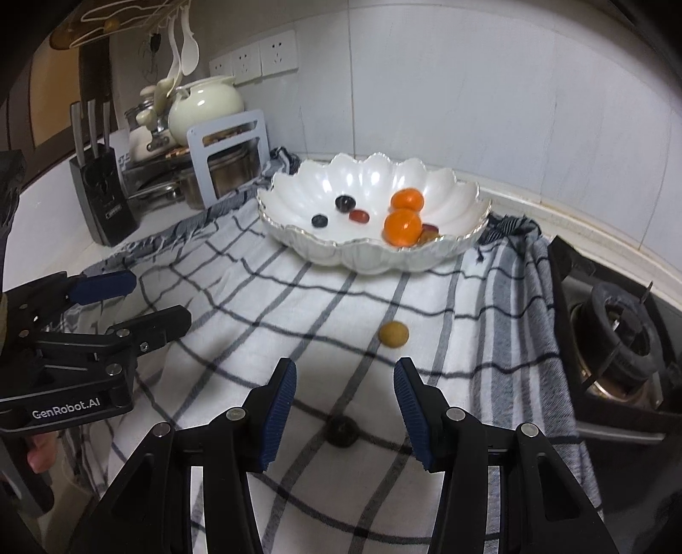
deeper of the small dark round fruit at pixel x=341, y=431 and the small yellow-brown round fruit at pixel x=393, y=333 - the small yellow-brown round fruit
